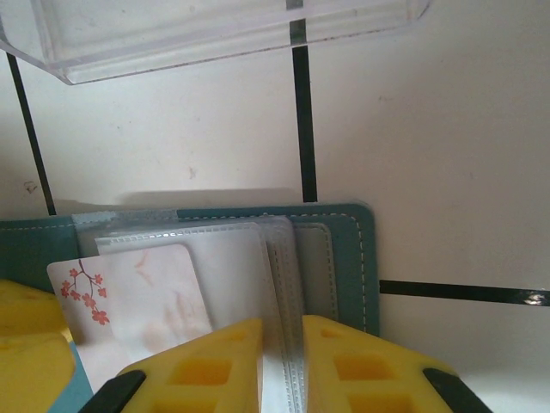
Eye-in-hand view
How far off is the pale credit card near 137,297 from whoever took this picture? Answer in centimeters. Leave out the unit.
10.3
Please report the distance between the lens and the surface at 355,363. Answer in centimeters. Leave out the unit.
7.0
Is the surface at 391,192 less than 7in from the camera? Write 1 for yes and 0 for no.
1
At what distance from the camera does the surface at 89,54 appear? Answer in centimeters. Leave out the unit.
10.1
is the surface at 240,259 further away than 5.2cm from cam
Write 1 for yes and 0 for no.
1
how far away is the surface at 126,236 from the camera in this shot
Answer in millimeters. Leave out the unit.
100
